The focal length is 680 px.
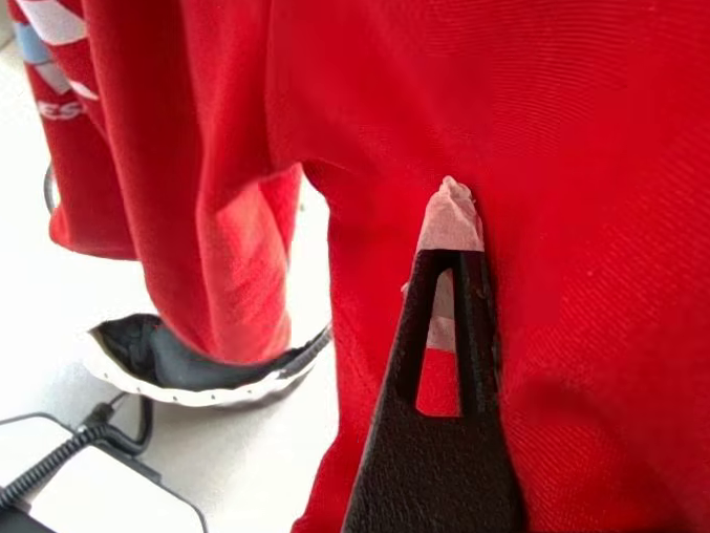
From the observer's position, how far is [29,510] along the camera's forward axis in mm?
826

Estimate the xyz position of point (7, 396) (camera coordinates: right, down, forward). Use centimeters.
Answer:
(-52.1, 19.4, 110.0)

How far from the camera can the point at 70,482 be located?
849mm

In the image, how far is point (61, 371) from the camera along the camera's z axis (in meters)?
1.12

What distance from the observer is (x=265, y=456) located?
108.5 cm

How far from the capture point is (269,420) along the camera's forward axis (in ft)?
3.66

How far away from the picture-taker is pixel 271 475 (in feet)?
3.52

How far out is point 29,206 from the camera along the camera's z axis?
1209 mm

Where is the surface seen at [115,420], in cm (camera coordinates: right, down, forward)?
(-33.4, 21.5, 101.4)

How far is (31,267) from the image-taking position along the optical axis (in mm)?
1170

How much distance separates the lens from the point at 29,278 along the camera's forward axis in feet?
3.82
